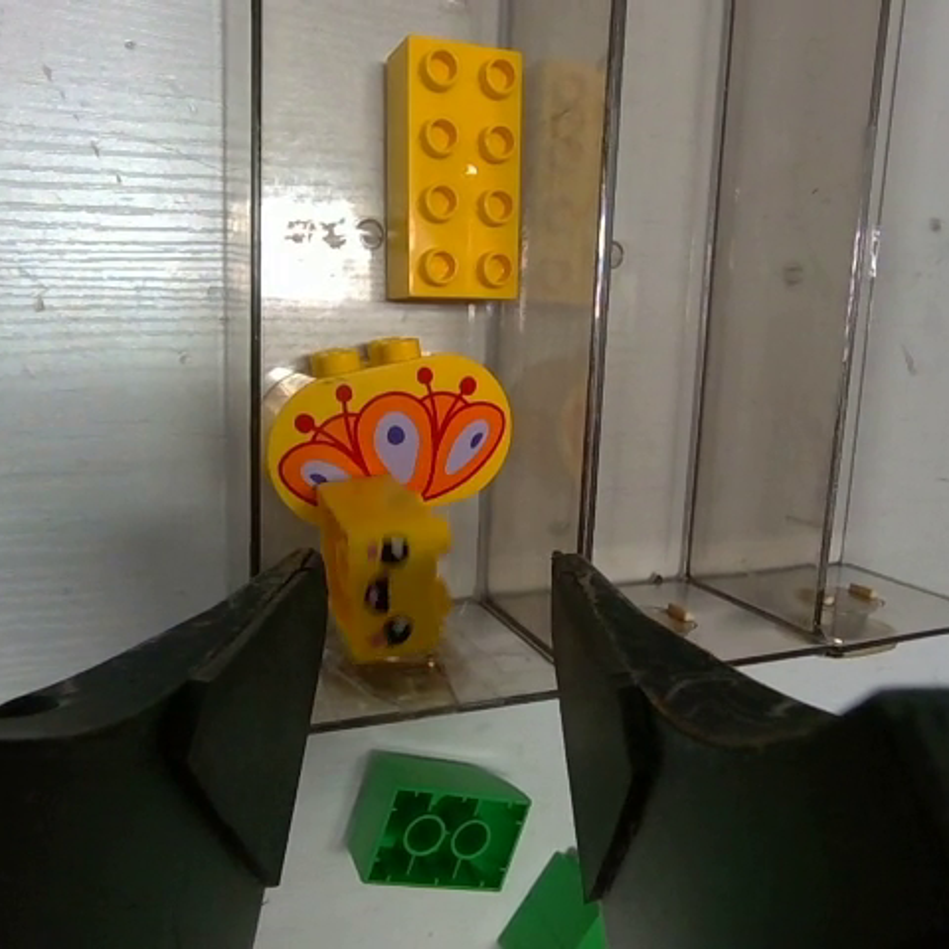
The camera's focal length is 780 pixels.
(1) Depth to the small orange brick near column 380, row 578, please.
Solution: Measured from the camera, the small orange brick near column 380, row 578 is 16.8 cm away.
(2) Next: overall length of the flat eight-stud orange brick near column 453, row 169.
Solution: Lengthwise, the flat eight-stud orange brick near column 453, row 169 comes in at around 6.4 cm.
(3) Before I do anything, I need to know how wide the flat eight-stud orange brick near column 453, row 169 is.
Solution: To grasp the flat eight-stud orange brick near column 453, row 169, the gripper must open about 3.5 cm.
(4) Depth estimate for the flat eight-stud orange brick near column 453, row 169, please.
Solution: The flat eight-stud orange brick near column 453, row 169 sits 19.9 cm from the camera.
